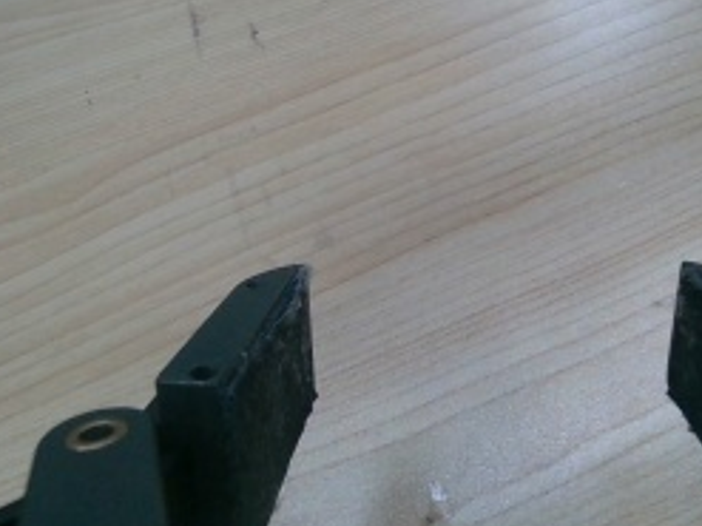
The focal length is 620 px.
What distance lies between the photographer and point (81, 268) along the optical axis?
0.195 meters

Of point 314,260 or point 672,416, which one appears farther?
point 314,260

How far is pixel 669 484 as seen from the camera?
124 mm

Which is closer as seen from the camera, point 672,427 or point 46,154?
point 672,427

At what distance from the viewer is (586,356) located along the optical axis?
0.143m

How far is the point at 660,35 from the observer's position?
0.193 meters

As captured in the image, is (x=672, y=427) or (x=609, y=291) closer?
(x=672, y=427)

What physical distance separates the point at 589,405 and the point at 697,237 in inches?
2.21

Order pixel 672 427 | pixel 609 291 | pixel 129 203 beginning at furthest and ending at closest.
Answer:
1. pixel 129 203
2. pixel 609 291
3. pixel 672 427

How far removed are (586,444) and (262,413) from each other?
3.36 inches

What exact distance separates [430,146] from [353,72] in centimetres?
4.5

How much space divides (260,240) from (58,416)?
0.069m

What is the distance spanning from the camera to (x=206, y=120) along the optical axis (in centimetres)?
21.8

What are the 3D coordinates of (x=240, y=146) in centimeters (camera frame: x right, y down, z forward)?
(-3.5, -3.8, 20.8)

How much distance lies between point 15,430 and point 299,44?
152 millimetres

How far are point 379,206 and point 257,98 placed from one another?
67mm

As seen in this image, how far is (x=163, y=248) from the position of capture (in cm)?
19.1

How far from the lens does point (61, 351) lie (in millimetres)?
180

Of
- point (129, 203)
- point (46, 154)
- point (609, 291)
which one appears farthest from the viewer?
point (46, 154)

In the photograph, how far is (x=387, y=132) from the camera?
196 mm

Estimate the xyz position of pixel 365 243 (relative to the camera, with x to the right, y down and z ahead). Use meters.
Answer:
(0.005, -0.006, 0.176)

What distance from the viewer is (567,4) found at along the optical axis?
0.690 feet

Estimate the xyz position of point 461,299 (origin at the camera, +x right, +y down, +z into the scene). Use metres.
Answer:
(0.029, 0.010, 0.160)
